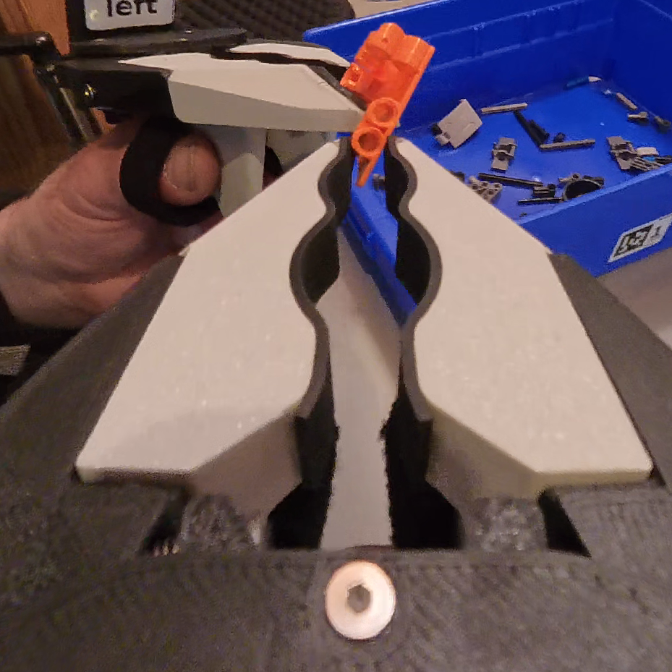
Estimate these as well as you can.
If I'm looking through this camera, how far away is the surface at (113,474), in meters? Approximately 0.070 meters.
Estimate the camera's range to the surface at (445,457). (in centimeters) Somewhere near 7.6 centimeters.
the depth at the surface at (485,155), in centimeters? The camera is 42.5 centimeters from the surface at (485,155).
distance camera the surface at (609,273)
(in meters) Its depth is about 0.363 meters.
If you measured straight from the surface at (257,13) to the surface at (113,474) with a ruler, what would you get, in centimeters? Roughly 53.7 centimeters.
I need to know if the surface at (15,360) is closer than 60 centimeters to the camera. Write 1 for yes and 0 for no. 1
